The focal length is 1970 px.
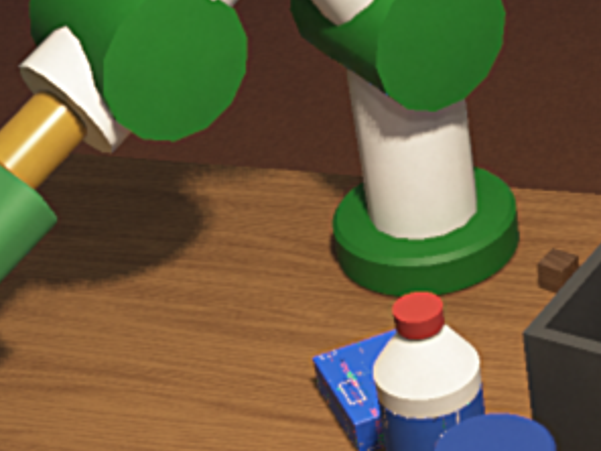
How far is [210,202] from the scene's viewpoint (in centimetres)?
158.8

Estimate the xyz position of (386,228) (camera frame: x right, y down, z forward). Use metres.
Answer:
(0.063, 0.002, 1.445)

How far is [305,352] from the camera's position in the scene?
1.40m

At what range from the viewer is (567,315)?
3.954 ft

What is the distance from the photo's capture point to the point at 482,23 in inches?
53.13

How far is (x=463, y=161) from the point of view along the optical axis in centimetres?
142.3

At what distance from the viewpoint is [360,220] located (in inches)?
57.79

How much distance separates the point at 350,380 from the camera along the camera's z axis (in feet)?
4.33

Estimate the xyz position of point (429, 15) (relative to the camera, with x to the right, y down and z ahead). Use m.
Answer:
(0.086, -0.140, 1.323)

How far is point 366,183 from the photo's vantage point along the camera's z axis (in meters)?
1.45

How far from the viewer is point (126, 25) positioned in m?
1.26
